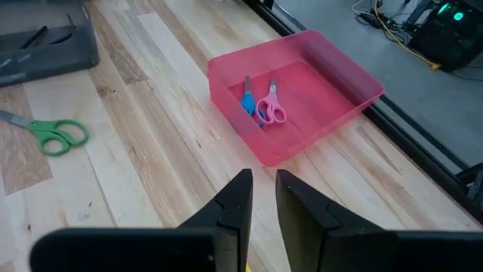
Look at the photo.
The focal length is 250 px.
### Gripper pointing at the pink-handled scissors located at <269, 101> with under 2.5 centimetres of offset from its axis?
no

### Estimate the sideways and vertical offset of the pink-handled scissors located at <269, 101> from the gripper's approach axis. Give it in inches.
right 1.4 inches; down 1.4 inches

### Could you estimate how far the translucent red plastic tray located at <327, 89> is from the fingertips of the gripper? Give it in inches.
16.9 inches

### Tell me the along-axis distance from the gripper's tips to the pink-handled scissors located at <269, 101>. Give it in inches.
12.8 inches

